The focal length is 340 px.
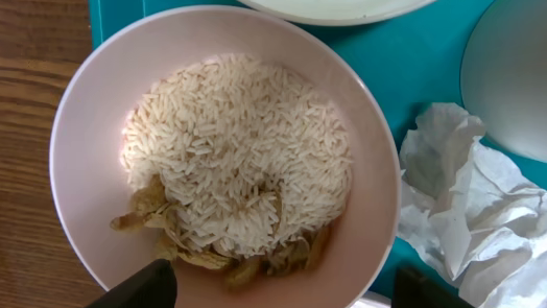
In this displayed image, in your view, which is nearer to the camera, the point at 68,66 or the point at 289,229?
the point at 289,229

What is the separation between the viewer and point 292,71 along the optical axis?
125 mm

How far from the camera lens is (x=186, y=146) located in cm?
13.6

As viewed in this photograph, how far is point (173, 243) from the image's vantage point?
5.49 inches

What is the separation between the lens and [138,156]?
0.464ft

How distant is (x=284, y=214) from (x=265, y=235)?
0.01m

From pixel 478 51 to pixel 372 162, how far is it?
6.0cm

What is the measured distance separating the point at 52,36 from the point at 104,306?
0.471ft

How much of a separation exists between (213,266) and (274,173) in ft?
0.16

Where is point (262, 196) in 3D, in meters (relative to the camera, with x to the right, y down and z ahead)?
(-0.004, 0.016, 0.130)

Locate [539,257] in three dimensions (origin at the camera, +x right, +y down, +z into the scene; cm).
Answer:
(9.4, 3.7, 11.6)

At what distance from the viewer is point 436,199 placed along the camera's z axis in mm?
124

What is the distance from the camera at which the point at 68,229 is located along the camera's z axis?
12.5cm

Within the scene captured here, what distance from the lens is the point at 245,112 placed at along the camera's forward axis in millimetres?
134

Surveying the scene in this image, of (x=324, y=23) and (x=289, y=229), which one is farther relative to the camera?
(x=289, y=229)

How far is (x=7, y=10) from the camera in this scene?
160mm

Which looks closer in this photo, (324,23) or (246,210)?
(324,23)

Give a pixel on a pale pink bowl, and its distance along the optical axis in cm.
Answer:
[75,167], 12.6 cm
